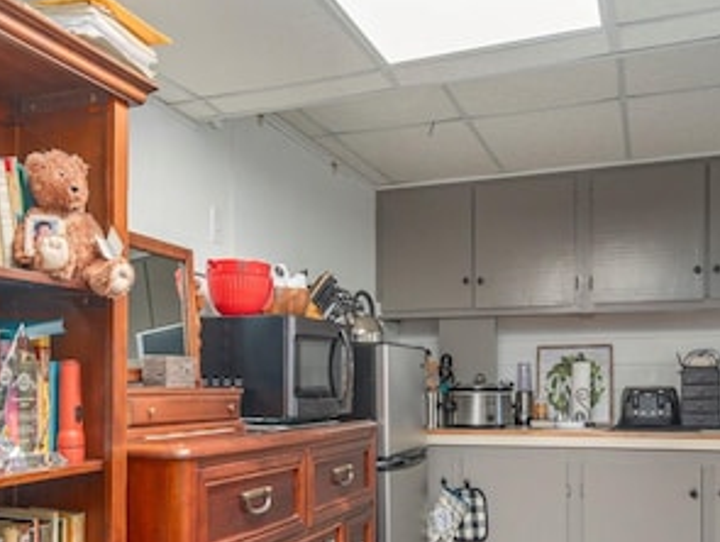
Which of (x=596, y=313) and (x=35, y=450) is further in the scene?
(x=596, y=313)

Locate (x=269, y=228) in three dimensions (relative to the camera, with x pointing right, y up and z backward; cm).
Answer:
(-36, 15, -303)

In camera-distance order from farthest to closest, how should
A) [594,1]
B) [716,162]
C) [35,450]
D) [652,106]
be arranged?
[716,162] → [652,106] → [594,1] → [35,450]

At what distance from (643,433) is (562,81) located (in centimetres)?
153

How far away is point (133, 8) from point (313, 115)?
1157 mm

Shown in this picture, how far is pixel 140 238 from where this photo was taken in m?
2.21

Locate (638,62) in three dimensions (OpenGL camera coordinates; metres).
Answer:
(0.89, 0.65, -2.55)

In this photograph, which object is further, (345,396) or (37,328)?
(345,396)

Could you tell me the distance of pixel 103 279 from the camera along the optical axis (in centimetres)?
141

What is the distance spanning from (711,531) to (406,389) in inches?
56.5

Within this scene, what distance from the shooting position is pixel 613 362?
3.85m

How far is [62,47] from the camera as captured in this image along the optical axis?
55.1 inches

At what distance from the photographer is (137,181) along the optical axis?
7.63ft

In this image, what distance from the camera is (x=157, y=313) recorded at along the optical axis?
2228 mm

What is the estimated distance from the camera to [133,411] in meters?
1.60

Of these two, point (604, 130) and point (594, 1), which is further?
point (604, 130)

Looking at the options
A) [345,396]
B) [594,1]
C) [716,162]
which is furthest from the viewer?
[716,162]

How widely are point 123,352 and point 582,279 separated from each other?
105 inches

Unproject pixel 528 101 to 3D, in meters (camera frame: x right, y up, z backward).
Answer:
(0.61, 0.59, -2.86)

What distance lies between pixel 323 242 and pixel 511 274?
3.24 feet

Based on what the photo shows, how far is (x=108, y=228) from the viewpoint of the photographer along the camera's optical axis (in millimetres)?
1487

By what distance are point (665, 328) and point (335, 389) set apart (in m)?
2.20

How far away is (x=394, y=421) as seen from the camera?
2699 millimetres
